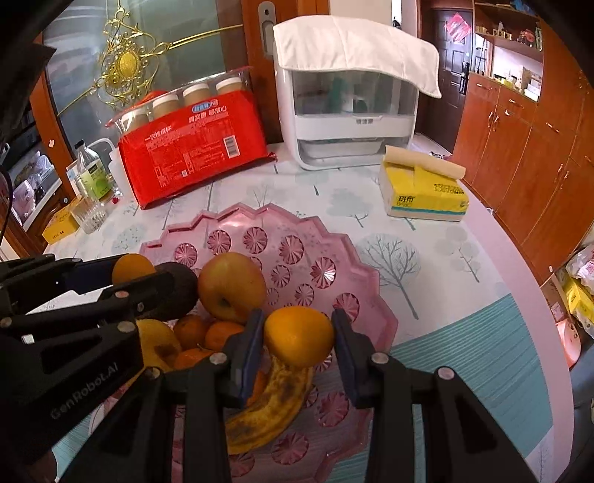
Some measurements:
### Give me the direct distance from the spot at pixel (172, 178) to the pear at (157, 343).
32.3 cm

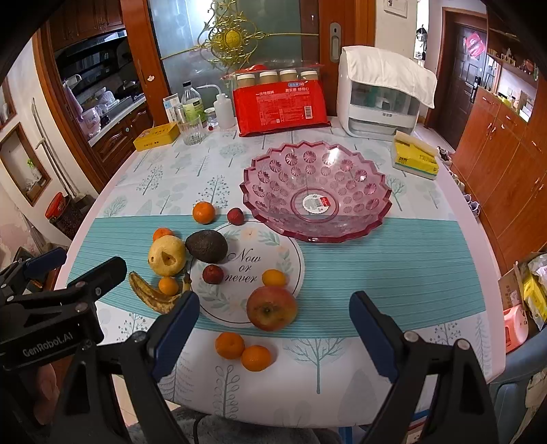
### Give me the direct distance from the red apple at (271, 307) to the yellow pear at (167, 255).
19.4 cm

